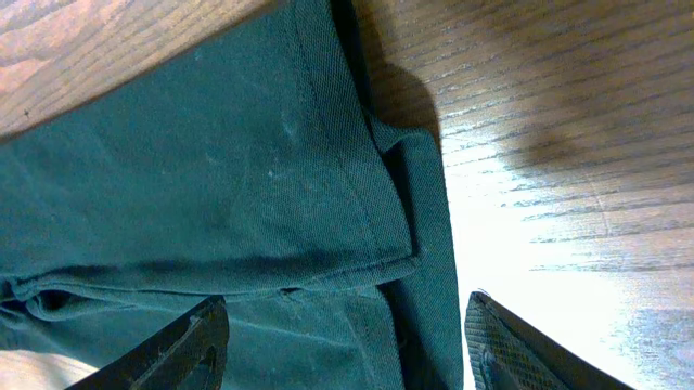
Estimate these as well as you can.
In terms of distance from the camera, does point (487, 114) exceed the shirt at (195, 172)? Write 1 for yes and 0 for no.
0
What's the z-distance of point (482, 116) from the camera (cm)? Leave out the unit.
12.3
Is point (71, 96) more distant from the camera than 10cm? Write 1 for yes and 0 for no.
1
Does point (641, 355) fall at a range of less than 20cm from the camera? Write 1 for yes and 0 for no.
1
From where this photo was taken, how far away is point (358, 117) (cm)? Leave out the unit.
13.0
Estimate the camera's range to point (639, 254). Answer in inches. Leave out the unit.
4.6
